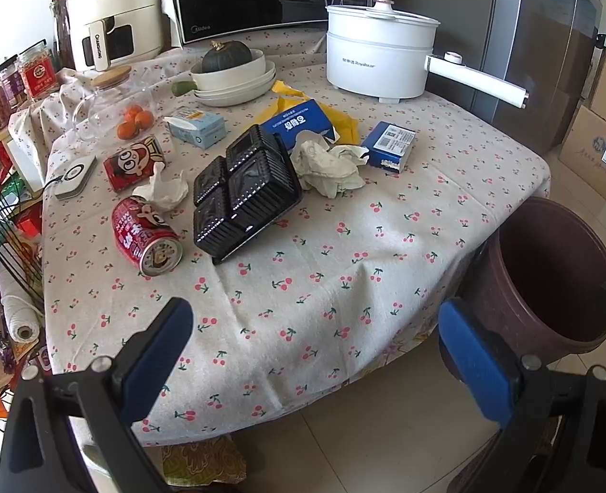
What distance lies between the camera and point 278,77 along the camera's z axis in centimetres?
58.2

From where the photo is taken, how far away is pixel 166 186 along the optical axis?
330mm

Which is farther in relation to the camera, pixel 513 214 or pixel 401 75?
pixel 401 75

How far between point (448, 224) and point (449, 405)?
0.379 m

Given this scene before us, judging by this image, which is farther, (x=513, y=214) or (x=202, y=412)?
(x=513, y=214)

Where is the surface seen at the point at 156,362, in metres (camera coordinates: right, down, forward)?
(-0.046, 0.038, 0.080)

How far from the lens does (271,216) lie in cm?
24.9

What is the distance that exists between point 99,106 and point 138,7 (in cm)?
27.7

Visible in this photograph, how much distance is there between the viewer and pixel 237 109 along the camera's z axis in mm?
492

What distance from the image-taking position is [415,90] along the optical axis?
1.604 feet

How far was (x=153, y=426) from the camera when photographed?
0.186 metres

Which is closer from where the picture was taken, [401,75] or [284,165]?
[284,165]

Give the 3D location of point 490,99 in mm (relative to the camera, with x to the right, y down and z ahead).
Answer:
(442, -334, 522)

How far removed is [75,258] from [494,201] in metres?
0.522

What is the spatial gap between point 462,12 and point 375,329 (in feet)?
2.361

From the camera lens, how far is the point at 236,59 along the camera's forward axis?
0.454 m

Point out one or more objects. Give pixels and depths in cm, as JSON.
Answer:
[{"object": "red can", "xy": [146, 235], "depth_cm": 24.1}, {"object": "blue box", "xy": [390, 147], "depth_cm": 34.6}, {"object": "table", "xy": [328, 300], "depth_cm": 24.2}, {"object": "black tray", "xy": [244, 197], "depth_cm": 23.4}]

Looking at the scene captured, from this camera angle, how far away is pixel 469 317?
8.8 centimetres
